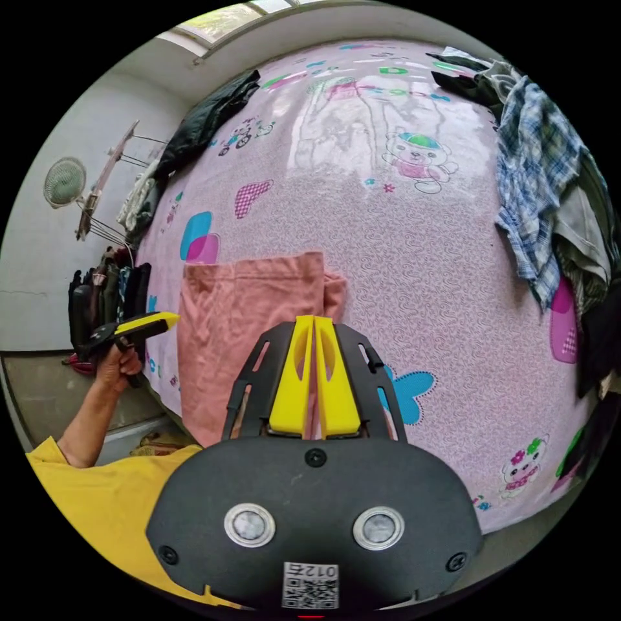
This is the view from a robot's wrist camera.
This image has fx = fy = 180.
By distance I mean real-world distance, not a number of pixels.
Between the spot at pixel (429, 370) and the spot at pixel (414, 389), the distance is 30 mm.
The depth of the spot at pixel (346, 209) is 229 mm.
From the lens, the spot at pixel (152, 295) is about 491 mm away.
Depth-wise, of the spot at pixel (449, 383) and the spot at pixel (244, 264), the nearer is the spot at pixel (449, 383).
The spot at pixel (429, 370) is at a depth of 187 mm.
